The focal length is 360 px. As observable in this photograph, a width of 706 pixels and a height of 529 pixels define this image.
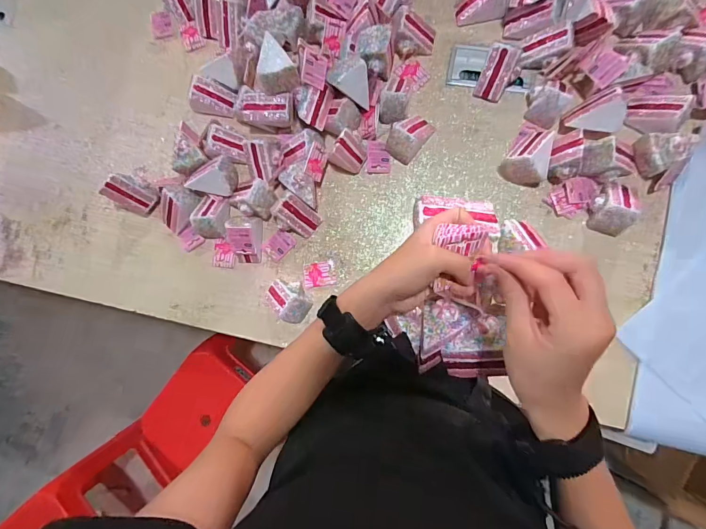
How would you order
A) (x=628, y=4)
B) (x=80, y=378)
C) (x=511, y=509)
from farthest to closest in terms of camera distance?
(x=80, y=378) → (x=628, y=4) → (x=511, y=509)

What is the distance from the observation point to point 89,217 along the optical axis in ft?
2.487

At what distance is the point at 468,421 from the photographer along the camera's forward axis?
310mm

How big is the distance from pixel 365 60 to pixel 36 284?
0.820m

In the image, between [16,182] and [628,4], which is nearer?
[628,4]

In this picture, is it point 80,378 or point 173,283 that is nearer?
point 173,283

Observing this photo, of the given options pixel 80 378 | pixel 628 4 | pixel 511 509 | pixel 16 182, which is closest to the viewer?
pixel 511 509

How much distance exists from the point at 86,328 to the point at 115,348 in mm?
139

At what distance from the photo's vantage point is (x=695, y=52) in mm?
594

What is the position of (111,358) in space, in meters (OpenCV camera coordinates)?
(-1.069, 0.419, 1.610)

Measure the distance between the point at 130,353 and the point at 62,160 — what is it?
44.25 inches

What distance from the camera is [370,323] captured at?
33.9cm

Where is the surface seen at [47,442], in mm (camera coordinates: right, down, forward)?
(-1296, 757, 1541)

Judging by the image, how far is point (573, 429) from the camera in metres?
0.280

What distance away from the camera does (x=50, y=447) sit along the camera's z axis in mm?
1536

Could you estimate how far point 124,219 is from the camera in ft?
2.432

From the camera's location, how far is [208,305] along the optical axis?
0.716 meters

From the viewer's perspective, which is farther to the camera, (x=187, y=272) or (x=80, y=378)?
(x=80, y=378)

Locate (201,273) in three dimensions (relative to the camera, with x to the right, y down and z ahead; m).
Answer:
(-0.297, 0.018, 0.713)

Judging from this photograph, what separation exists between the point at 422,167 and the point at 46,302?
1.661 m

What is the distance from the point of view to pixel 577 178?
626 millimetres

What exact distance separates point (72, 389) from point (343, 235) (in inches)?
63.77

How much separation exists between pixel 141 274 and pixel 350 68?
564 mm
